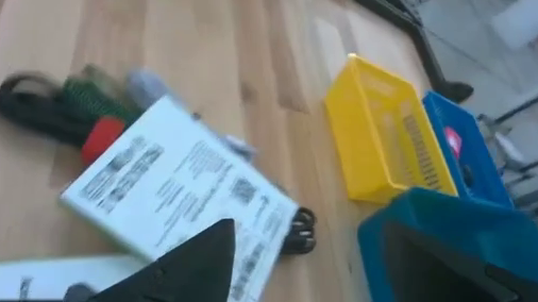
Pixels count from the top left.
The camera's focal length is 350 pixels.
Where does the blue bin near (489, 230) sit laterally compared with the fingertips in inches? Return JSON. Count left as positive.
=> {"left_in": -10.2}
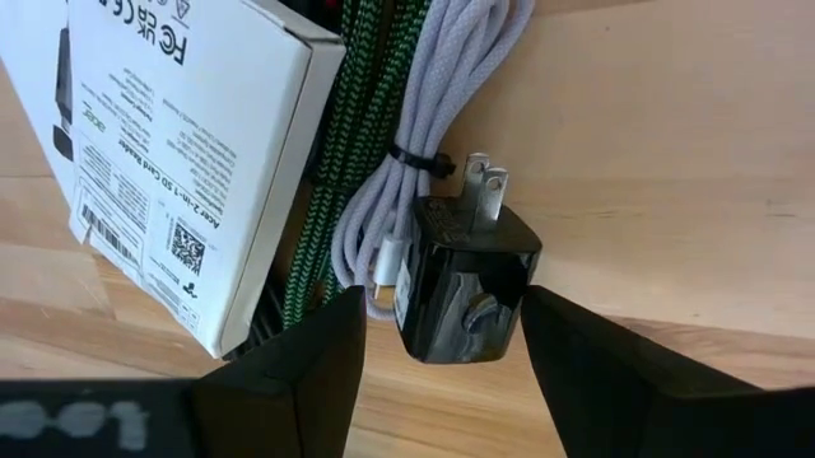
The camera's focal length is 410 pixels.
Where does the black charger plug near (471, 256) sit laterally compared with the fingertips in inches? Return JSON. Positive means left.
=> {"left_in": -0.2}
